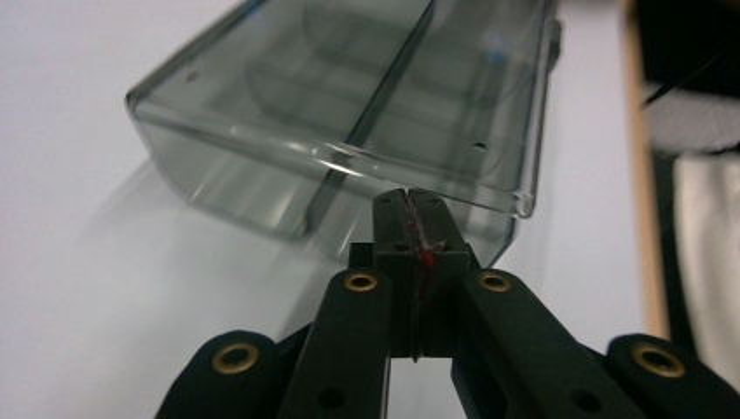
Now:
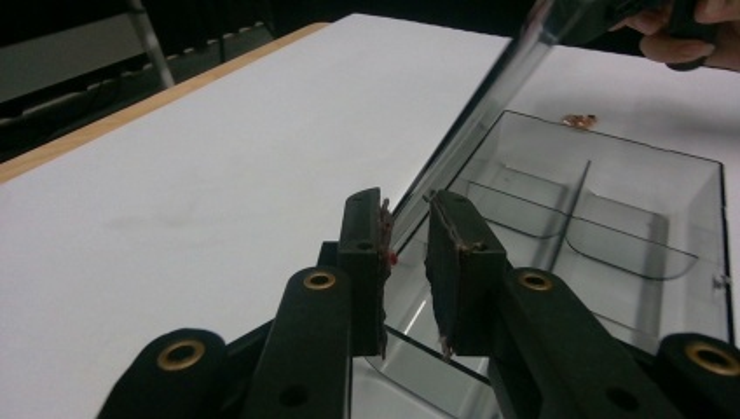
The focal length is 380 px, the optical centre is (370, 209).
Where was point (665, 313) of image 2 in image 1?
[494, 132]
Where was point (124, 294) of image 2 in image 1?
out of view
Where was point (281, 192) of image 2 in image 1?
[83, 37]
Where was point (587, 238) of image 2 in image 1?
[432, 74]
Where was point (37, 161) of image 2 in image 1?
out of view
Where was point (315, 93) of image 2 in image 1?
out of view
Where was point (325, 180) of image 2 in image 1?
[144, 25]
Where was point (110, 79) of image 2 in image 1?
out of view
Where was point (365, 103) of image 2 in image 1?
out of view
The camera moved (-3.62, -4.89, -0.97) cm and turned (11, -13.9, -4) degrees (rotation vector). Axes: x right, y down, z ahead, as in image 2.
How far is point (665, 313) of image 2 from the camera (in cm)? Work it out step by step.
Same point in image 1: (494, 132)
Lens distortion: small
Without the rotation = (494, 132) rotated by (-11, 13.9, 4) degrees = (607, 215)
Disparity in y = 215 − 313 = -98 px
Pixels from centre = 215 − 209 = 6 px
Depth = (focal length × move down − pixels from centre × move ahead) / disparity = (380 × (-4.89) − 6 × (-0.97)) / (-98) = (-1858.2 − (-5.82)) / (-98) = -1852.38 / (-98) = 18.9 cm
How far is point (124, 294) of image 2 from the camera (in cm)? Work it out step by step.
Same point in image 1: out of view, so can't triangulate
Estimated depth ≈ 21.1 cm
